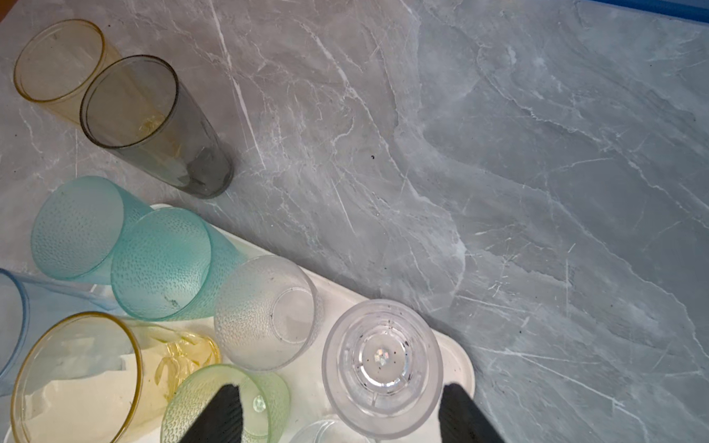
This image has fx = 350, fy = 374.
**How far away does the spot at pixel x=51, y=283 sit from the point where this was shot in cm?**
26.9

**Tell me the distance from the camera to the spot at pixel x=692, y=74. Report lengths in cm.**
39.3

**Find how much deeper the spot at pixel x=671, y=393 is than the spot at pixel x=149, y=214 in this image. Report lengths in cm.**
4.6

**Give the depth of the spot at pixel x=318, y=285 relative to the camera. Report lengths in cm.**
35.9

